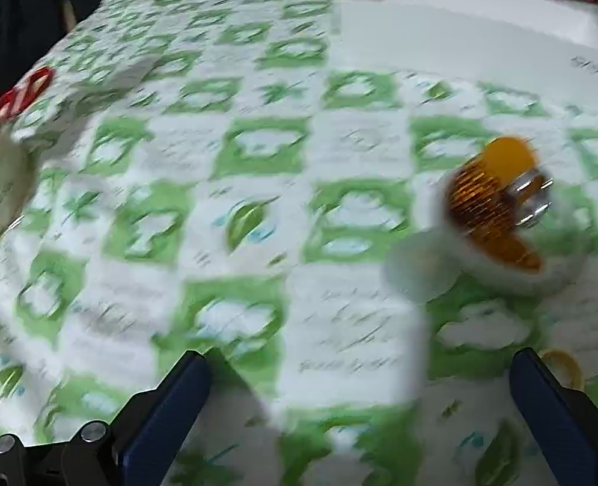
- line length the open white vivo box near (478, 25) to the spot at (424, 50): 3.8 centimeters
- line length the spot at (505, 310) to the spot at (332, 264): 6.5 centimeters
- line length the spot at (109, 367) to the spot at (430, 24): 23.3 centimeters
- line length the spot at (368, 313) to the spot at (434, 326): 2.3 centimeters
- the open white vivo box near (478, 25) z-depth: 16.7 centimeters
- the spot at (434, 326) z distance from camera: 11.6 centimeters
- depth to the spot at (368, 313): 12.2 centimeters
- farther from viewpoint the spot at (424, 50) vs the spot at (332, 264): The spot at (424, 50)
